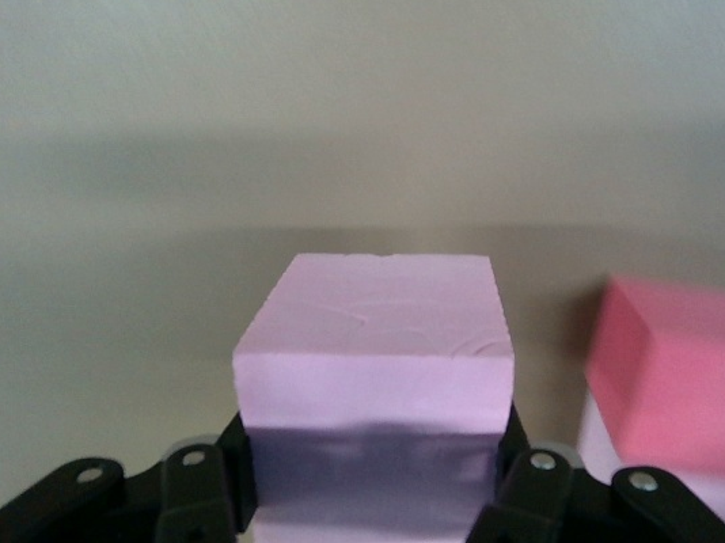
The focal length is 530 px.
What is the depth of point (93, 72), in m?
0.247
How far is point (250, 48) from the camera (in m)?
0.240
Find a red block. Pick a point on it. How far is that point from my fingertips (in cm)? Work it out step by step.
Where the fingertips would meet: pixel (382, 424), depth ≈ 16.4 cm
Red block: pixel (690, 382), depth ≈ 20.4 cm
Ahead = object depth − fingertip depth = 20.4 − 16.4 = 4.0 cm
Right of the fingertips ≈ 11.8 cm
Down from the fingertips ≈ -0.1 cm
Straight-line distance = √(ahead² + right² + down²) = √(4.0² + 11.8² + (-0.1)²) = 12.5 cm
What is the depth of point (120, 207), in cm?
26.2
